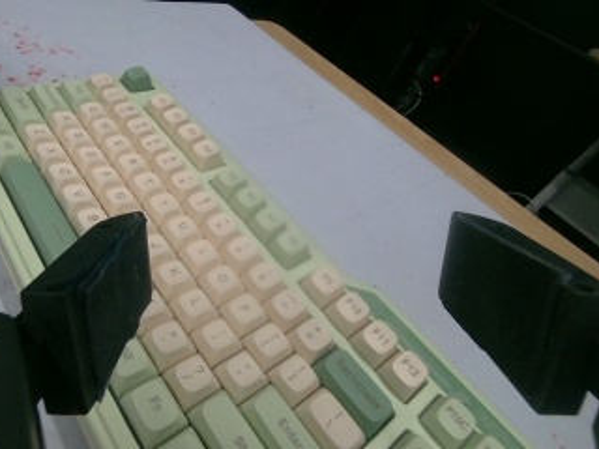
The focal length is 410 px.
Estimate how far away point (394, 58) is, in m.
1.613
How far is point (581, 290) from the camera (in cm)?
6.6
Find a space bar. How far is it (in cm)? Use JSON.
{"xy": [49, 231], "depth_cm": 19.3}
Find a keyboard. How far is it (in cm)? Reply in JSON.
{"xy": [276, 360], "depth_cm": 17.9}
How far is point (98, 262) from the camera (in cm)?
7.4
